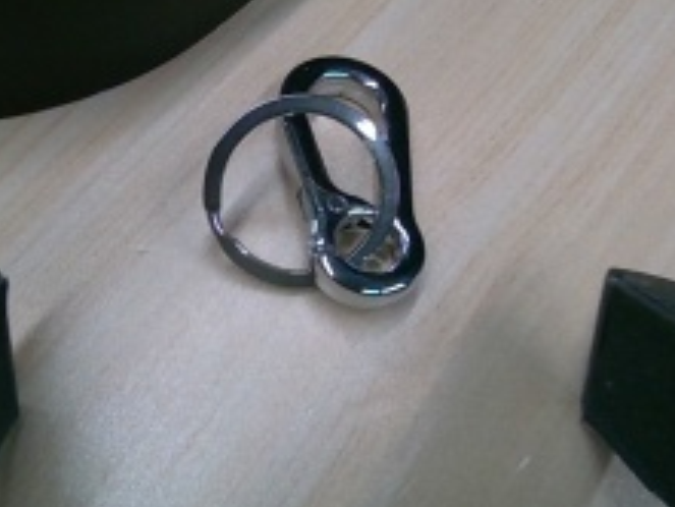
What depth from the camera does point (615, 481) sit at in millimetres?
104

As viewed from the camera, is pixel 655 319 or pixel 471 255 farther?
pixel 471 255

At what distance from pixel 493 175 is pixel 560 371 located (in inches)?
1.43

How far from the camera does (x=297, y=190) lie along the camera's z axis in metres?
0.115

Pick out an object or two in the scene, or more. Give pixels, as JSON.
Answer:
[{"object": "dark key ring", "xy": [319, 181]}]

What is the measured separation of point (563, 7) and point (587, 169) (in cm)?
4.0

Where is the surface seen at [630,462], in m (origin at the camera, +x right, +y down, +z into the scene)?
(0.036, 0.026, 0.088)

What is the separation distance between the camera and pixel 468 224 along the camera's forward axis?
0.392 feet

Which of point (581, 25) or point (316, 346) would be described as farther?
point (581, 25)

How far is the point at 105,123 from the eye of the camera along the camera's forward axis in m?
0.117

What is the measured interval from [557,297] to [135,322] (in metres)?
0.069

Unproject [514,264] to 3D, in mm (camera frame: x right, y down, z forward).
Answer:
(29, 2, 118)

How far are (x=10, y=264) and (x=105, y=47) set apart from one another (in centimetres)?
4.1

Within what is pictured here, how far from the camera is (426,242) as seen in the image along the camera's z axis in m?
0.117

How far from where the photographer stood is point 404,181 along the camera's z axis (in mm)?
114

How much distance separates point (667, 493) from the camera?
3.23 inches

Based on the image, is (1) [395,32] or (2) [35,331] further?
(1) [395,32]

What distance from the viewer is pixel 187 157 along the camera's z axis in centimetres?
11.7
